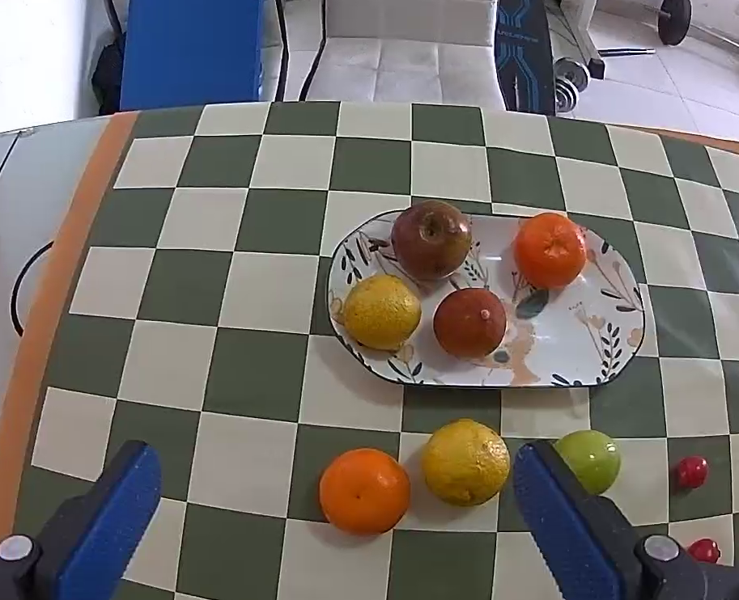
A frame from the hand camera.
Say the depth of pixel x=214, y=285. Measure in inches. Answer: 16.4 inches.
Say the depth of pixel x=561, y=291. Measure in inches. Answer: 16.1 inches.
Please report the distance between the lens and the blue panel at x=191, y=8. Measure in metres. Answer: 0.803 metres.
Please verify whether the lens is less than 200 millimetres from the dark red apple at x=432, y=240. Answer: No.
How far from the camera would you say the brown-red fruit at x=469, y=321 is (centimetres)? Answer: 34.0 centimetres.
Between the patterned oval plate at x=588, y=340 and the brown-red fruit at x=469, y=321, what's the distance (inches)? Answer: 4.9 inches.
